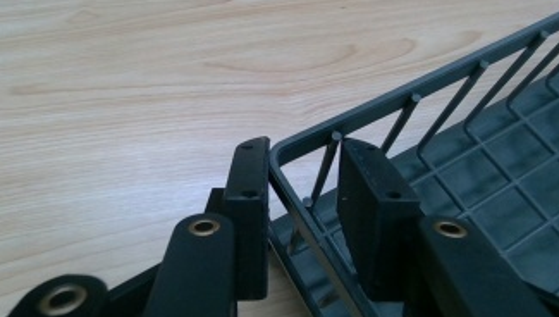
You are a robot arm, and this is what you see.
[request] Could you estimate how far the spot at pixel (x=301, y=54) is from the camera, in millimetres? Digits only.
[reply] 243
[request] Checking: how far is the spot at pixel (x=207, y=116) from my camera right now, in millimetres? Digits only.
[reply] 218
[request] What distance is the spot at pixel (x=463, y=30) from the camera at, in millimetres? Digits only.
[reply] 261
